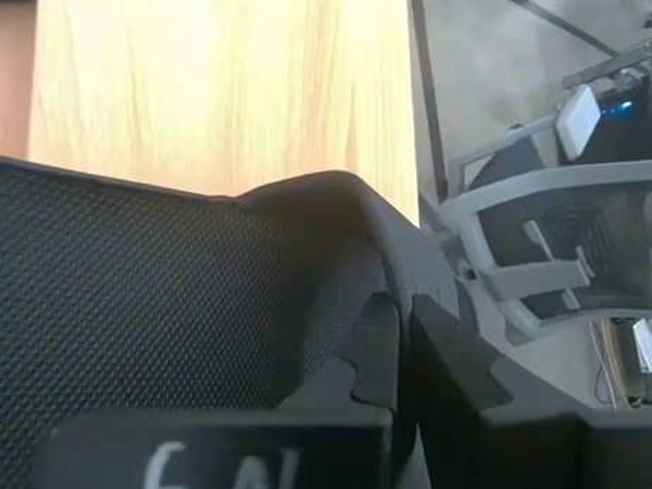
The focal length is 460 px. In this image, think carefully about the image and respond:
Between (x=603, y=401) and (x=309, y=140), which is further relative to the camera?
(x=603, y=401)

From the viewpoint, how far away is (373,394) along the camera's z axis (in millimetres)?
61

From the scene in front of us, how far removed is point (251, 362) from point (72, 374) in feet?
0.16

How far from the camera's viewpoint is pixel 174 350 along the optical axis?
131 millimetres

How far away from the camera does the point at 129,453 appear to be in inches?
1.40

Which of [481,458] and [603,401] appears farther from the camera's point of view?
[603,401]

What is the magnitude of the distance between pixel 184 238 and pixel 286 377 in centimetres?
5.5

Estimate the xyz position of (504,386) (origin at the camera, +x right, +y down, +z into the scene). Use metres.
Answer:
(0.025, 0.020, 0.063)

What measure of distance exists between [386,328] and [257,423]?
51mm

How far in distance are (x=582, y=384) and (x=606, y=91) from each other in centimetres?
164.7

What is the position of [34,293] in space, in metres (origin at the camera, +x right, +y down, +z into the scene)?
(-0.073, 0.012, 0.117)

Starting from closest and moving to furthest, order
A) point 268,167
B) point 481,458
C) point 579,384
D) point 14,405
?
point 481,458, point 14,405, point 268,167, point 579,384

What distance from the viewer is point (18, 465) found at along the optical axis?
110 millimetres

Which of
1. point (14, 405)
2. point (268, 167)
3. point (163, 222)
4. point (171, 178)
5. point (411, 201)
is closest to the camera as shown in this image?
point (14, 405)

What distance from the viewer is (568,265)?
3.565ft

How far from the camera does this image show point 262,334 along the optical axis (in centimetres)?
14.5

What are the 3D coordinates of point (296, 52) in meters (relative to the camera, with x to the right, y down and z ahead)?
(-0.015, -0.097, 0.232)

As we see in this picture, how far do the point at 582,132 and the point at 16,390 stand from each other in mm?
1210

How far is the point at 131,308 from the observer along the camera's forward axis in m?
0.13

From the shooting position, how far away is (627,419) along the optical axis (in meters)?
0.04

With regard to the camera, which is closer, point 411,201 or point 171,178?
point 171,178

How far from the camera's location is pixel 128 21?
0.600 feet

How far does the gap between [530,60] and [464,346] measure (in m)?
2.81
